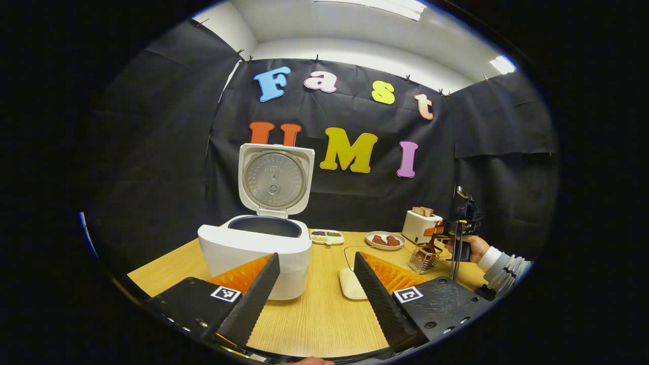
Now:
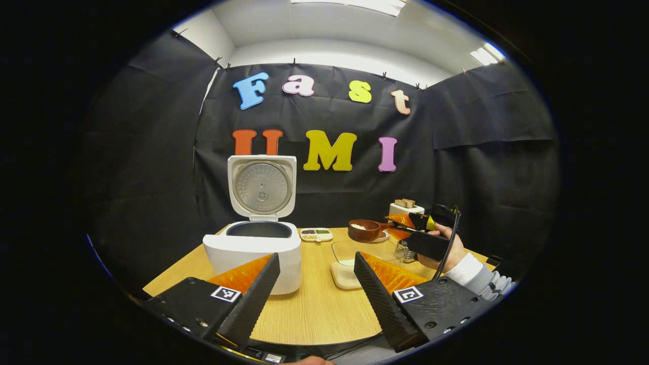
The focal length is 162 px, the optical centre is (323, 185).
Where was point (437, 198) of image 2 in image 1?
[454, 209]
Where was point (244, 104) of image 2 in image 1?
[264, 97]
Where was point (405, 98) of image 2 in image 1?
[428, 103]
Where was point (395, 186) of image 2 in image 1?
[413, 193]
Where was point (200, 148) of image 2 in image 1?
[214, 137]
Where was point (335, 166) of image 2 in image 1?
[353, 167]
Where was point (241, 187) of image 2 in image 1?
[252, 177]
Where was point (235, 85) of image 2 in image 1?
[256, 77]
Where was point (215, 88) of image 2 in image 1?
[235, 79]
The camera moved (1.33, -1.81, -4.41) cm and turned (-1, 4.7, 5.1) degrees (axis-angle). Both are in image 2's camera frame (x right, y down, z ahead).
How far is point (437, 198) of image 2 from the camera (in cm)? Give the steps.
Same point in image 1: (454, 209)
Lens distortion: too large to triangulate
Depth: about 95.1 cm
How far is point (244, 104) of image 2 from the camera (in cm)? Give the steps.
Same point in image 1: (264, 97)
Lens distortion: too large to triangulate
Depth: about 81.7 cm
